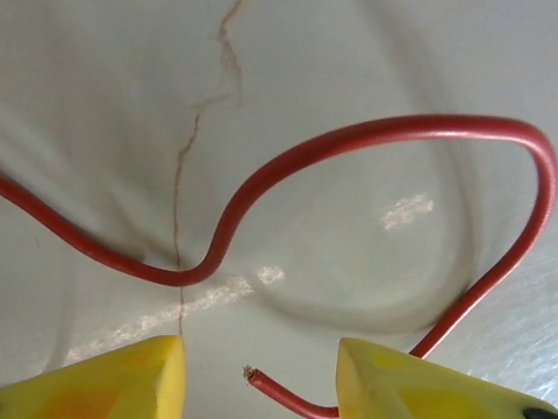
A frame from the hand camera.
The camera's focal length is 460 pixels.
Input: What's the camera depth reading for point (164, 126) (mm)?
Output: About 88 mm.
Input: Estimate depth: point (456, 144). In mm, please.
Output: About 94 mm.
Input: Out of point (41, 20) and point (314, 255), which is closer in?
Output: Point (41, 20).
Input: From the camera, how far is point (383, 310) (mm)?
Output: About 109 mm.
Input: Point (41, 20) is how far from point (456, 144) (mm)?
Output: About 83 mm.
